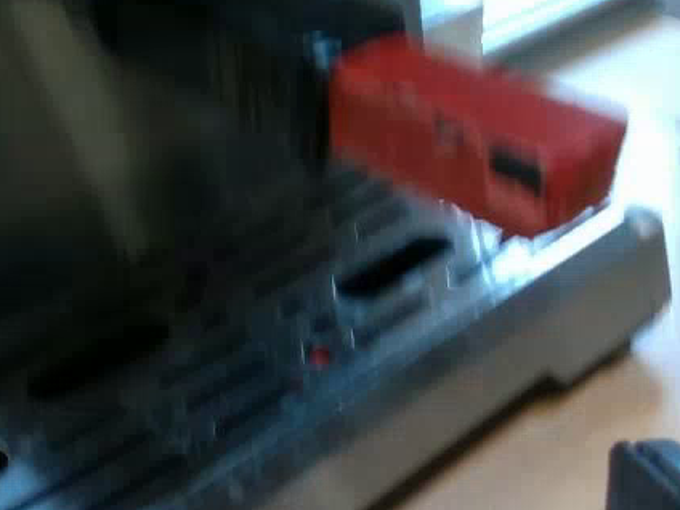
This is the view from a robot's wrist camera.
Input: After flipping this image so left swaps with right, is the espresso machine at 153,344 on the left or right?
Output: right
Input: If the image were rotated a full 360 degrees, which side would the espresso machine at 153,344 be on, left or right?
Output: left
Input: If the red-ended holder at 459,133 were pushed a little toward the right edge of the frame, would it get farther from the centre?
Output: yes
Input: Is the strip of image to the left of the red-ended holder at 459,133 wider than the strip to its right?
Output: yes
